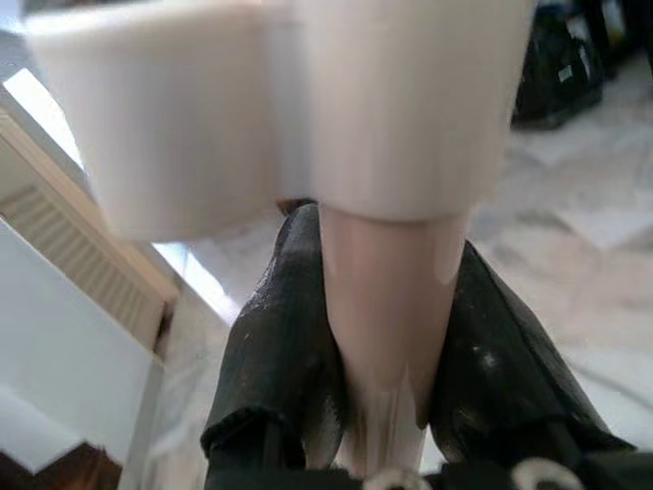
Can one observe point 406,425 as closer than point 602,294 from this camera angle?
Yes

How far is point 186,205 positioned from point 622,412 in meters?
0.95

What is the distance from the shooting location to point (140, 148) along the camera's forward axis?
6.4cm

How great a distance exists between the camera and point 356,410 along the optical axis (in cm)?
6.5

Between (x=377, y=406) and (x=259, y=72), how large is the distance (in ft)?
0.18

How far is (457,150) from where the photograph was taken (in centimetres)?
6.4

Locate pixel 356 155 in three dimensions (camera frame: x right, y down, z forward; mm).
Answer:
(4, -13, 65)

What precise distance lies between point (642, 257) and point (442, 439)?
112.4cm

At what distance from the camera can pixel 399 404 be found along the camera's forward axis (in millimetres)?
63

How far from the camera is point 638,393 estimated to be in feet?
2.52

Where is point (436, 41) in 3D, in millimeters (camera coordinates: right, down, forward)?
(15, -27, 55)

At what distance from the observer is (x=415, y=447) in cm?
6.9

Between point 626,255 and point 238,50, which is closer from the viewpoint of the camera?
point 238,50

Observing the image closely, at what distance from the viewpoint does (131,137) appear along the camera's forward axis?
6.3 cm

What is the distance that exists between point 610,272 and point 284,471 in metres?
1.11

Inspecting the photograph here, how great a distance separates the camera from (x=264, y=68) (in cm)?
6.2

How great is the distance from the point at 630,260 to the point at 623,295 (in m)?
0.10

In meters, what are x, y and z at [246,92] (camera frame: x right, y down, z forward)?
(-0.013, -0.023, 0.063)

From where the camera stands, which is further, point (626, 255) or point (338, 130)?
point (626, 255)

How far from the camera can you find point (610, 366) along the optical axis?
81.8 cm
